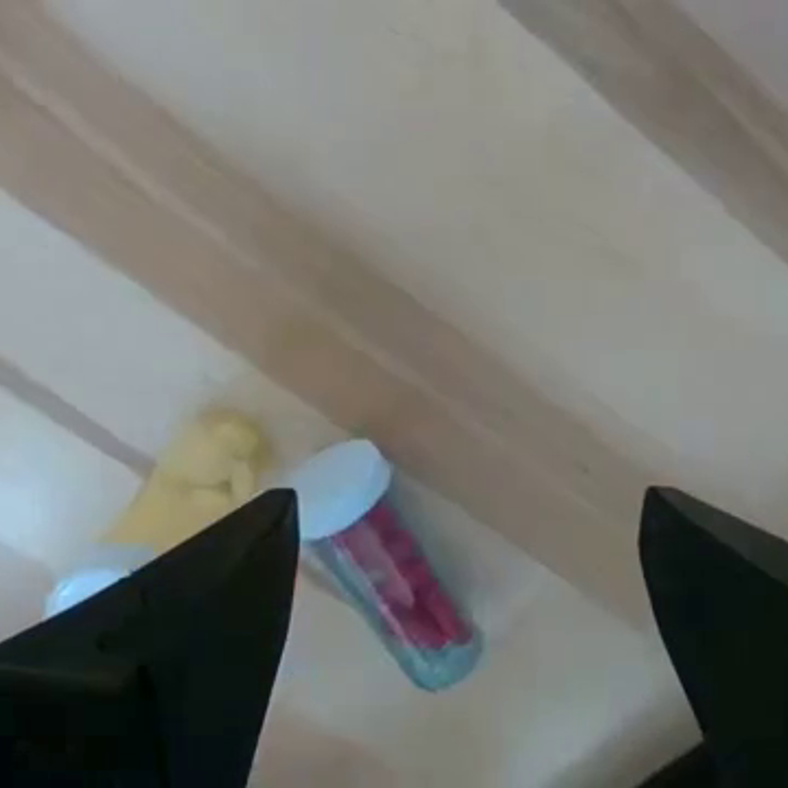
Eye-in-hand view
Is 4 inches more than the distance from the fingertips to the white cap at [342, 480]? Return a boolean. true
